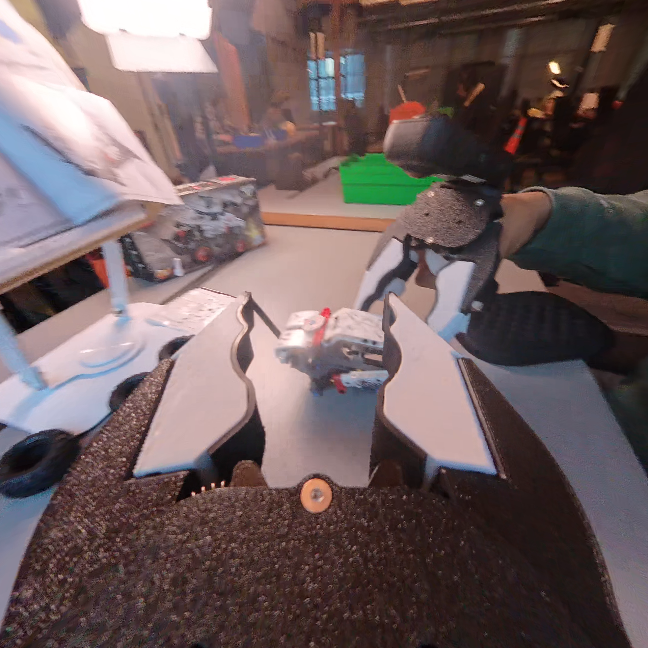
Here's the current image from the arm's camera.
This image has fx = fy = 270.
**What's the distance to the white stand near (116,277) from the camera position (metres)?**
0.377 metres

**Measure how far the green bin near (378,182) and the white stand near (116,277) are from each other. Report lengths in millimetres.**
638 millimetres

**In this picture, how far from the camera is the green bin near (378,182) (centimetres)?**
72.5 centimetres

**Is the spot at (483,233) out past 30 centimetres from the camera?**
No

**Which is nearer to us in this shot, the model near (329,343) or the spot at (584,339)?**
The model near (329,343)

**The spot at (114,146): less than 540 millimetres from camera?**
Yes

